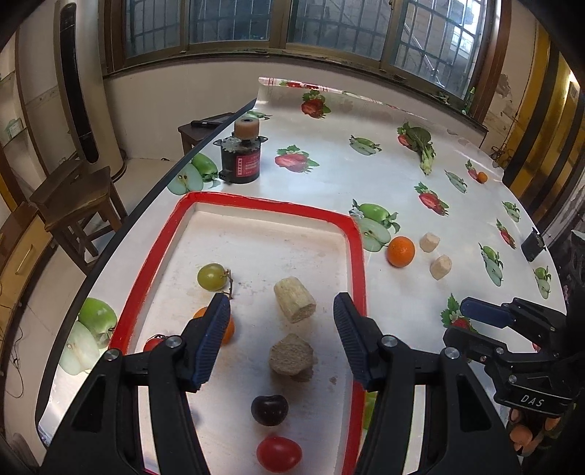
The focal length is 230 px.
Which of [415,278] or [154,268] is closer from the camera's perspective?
[154,268]

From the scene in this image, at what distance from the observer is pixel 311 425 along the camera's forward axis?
0.453 ft

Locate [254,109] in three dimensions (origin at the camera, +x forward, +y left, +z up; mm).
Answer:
(505, 69, 334)

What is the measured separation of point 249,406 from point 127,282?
0.168 metres

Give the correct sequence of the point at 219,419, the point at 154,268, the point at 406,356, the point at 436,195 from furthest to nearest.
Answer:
the point at 436,195
the point at 154,268
the point at 219,419
the point at 406,356

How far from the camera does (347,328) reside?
93 millimetres

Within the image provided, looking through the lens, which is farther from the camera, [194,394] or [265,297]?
[265,297]

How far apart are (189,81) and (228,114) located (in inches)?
15.46

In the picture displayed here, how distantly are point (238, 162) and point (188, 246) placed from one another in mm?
133

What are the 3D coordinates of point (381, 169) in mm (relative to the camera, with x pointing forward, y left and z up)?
(394, -195, 136)

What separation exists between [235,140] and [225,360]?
0.279m

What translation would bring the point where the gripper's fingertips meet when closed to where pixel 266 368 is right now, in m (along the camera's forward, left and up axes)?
(0.038, 0.012, -0.075)

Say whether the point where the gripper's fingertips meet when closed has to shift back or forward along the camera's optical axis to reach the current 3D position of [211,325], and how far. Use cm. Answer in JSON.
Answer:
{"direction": "back", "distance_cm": 4.0}

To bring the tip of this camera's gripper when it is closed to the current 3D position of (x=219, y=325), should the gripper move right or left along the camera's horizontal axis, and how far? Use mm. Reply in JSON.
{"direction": "left", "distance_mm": 29}

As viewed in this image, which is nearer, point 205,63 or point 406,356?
point 406,356

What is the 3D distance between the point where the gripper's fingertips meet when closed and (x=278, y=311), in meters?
0.080

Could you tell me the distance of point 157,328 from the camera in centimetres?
17.6

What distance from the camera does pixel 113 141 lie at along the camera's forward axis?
132.9 centimetres

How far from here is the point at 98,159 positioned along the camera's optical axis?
1.233 m

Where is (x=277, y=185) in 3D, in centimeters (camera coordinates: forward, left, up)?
(32.7, 0.5, 8.1)

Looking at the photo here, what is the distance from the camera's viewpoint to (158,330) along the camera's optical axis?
17.5 centimetres

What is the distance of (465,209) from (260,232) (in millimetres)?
434

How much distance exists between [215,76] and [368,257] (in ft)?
4.684

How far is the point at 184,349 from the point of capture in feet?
0.242

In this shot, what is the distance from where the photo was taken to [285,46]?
97.0cm

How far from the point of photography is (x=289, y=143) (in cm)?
41.4

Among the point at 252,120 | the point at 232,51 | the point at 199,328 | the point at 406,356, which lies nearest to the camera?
the point at 406,356
